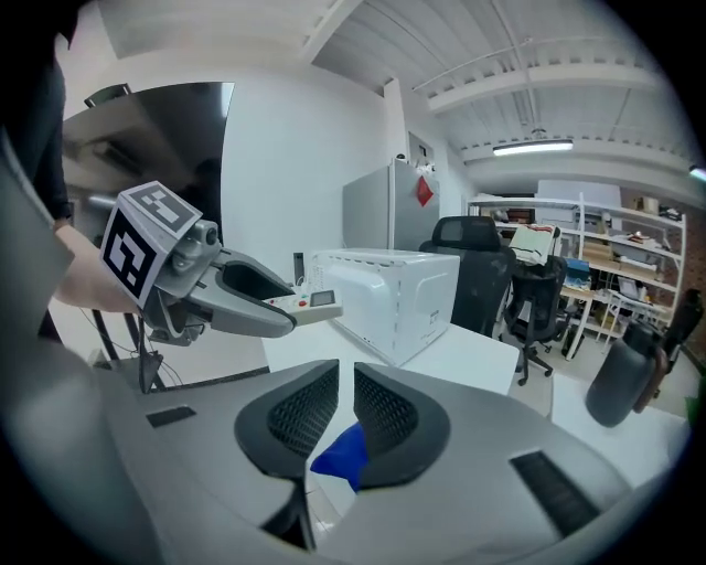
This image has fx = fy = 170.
The range from the camera to the spot at column 460, row 202 is 2486 millimetres.
Of the spot at column 266, row 135 and the spot at column 444, row 138, nearest the camera position is the spot at column 266, row 135.
The depth of the spot at column 274, row 146 is 885 millimetres.
